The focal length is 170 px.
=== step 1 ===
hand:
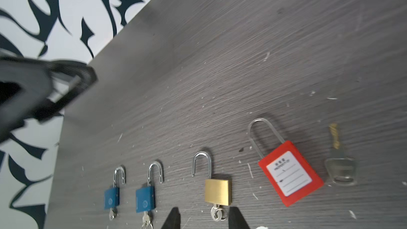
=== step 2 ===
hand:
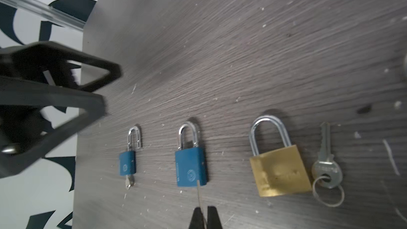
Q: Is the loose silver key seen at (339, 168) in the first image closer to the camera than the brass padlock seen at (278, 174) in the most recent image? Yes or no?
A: No.
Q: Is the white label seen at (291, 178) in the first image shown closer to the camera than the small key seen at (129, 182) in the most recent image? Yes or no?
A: Yes.
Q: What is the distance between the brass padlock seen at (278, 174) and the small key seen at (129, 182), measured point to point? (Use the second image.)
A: About 239mm.
